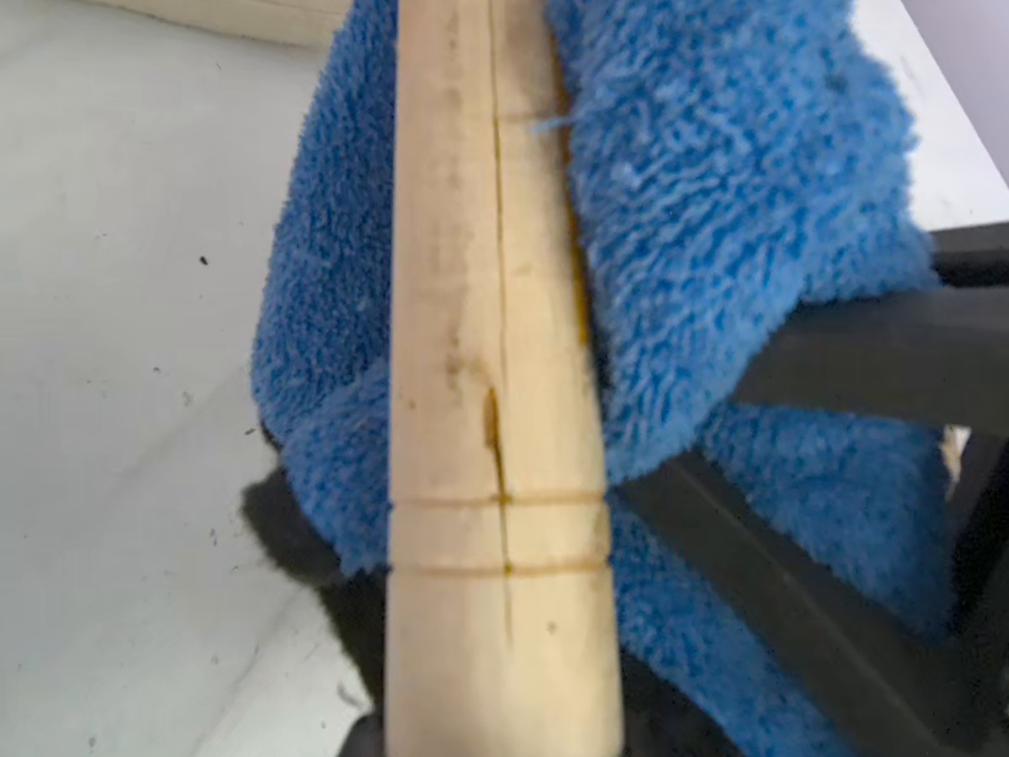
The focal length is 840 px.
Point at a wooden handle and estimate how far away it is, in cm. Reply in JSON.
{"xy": [504, 707], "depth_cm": 7.8}
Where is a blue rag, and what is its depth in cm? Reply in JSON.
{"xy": [736, 120], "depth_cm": 8.8}
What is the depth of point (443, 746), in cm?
7.8
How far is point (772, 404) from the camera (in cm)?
9.8
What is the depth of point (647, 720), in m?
0.086
